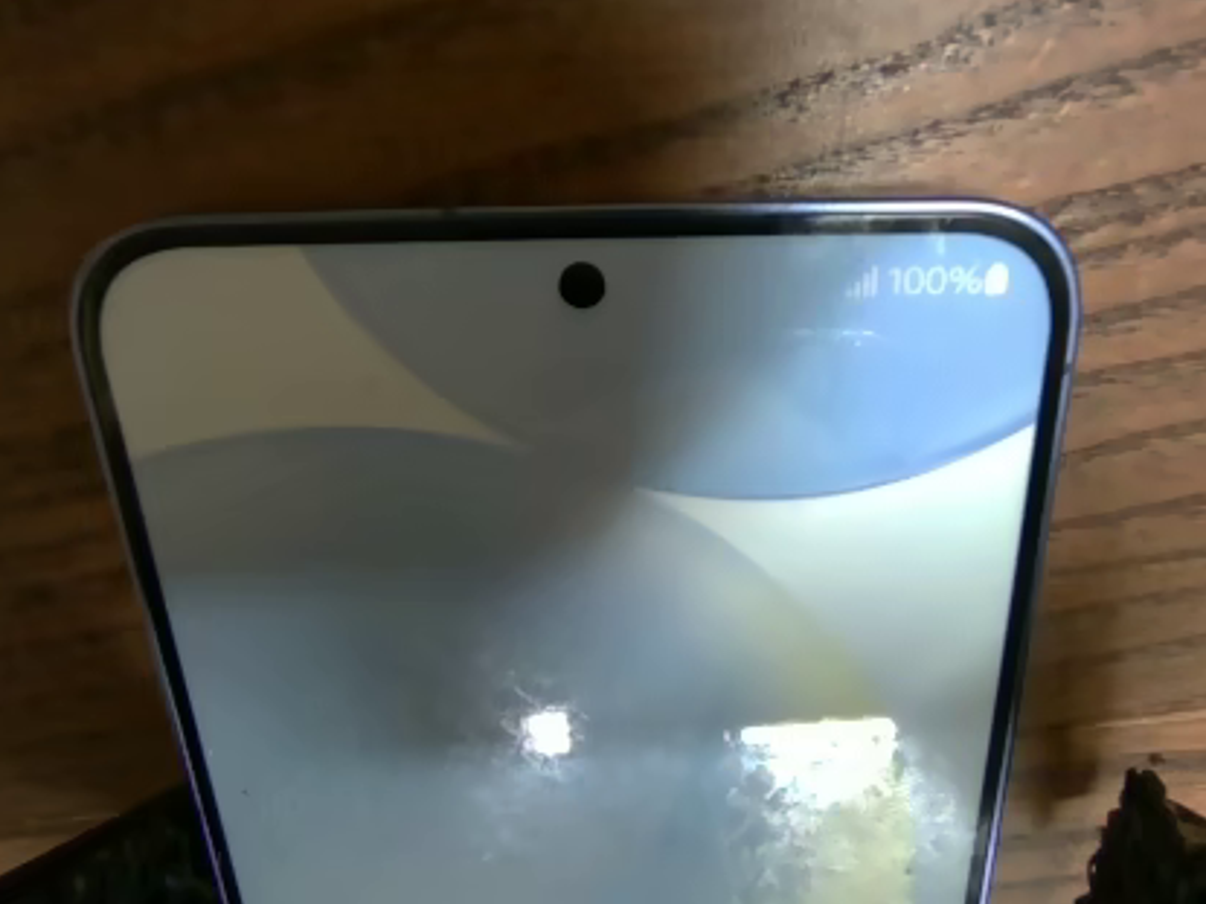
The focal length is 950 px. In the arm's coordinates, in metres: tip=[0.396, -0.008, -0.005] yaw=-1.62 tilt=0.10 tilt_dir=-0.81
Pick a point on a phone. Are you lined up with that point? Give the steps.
Phone: at (582, 472)
Where the gripper would land: (670, 838)
Gap right in the picture: about -0.008 m
Gap up in the picture: about 0.041 m
Picture right, in the arm's axes = (cos(yaw), sin(yaw)) = (cos(-1.62), sin(-1.62)) = (-0.049, -0.999)
Picture up, in the arm's axes = (-sin(yaw), cos(yaw)) = (0.999, -0.049)
Move = gap right * picture right + gap up * picture up = -0.008 * (-0.049, -0.999) + 0.041 * (0.999, -0.049) = (0.041, 0.006) m
New position = tip + move = (0.396, -0.008) + (0.041, 0.006) = (0.437, -0.002) m
Length of the move = sqrt(0.041^2 + 0.006^2) = 0.041 m
Lined up (within 0.02 m)? 0.041 >= 0.02, so no
